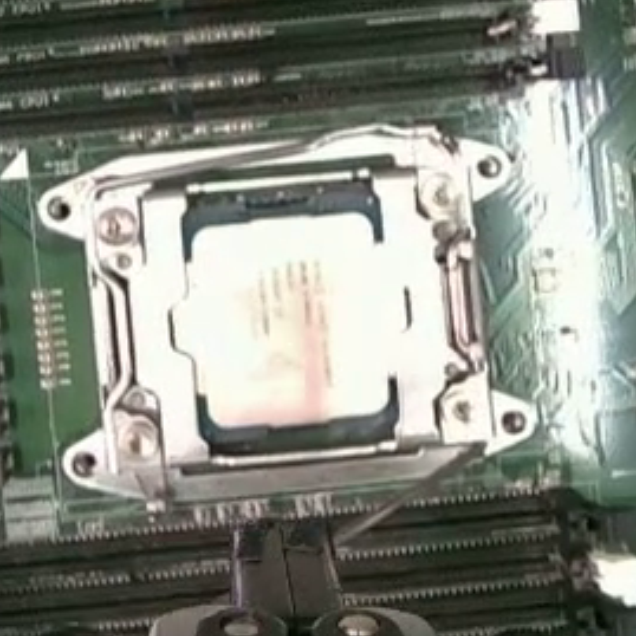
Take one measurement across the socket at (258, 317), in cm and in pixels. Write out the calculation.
Physical span ≈ 8.3 cm
Edge pixels: (95, 333), (478, 297)
Apparent span = sqrt((478 - 95)^2 + (333 - 297)^2) = 385 px
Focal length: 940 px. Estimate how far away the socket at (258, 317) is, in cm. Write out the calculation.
Depth = focal length * physical span / apparent span = 940 * 8.3 / 385 = 20.3 cm
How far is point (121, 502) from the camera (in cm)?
20.6
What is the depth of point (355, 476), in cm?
20.6
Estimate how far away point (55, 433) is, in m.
0.207
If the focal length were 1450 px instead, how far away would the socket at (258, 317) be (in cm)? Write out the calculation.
Depth = focal length * physical span / apparent span = 1450 * 8.3 / 385 = 31.3 cm
